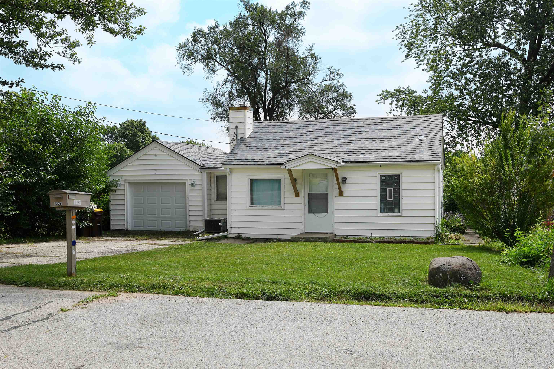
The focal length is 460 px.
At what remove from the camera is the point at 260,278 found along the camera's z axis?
737cm

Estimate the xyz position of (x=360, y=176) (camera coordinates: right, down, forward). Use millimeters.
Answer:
(2567, -254, 13992)

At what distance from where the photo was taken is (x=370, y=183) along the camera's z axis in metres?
13.9

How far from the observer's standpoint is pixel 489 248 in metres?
11.8

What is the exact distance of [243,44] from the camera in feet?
103

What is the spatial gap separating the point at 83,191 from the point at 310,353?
46.2 ft

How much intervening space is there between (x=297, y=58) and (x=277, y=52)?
145 cm

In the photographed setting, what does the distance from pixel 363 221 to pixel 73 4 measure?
33.1 feet

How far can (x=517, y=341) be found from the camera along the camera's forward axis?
462cm

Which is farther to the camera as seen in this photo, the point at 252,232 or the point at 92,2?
the point at 252,232

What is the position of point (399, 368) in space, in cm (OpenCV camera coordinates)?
(108, 162, 402)

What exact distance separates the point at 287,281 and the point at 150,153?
1274 cm

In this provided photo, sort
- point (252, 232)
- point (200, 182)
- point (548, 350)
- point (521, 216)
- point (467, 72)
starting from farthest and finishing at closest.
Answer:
point (467, 72)
point (200, 182)
point (252, 232)
point (521, 216)
point (548, 350)

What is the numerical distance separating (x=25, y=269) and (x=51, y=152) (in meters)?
7.68

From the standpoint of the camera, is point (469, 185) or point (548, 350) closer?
point (548, 350)

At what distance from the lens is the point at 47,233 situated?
54.4ft

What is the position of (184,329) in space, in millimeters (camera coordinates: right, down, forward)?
(-1051, 1645, 5191)

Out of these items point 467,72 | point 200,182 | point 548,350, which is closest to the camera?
point 548,350

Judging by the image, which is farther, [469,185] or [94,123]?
[94,123]

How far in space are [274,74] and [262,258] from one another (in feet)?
77.5

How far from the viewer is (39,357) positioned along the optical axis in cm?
438

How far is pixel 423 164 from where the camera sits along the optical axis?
1323 centimetres

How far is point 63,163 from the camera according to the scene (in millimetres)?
15828
